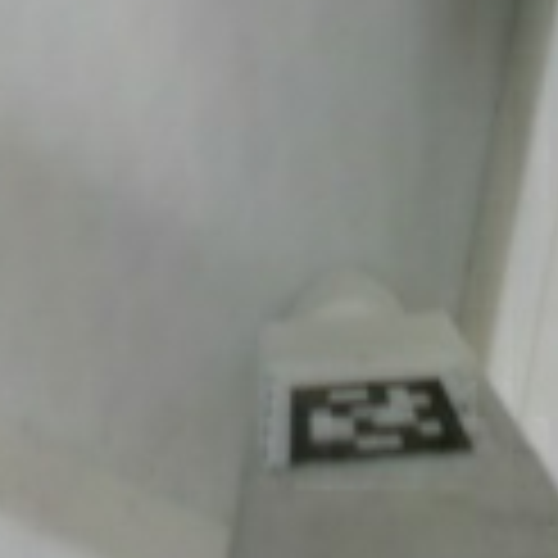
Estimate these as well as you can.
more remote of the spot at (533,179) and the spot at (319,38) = The spot at (319,38).
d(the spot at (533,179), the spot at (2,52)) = 10.2 cm.
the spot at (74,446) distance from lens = 15.1 cm.
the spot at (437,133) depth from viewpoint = 14.2 cm.
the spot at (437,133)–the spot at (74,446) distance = 8.2 cm.
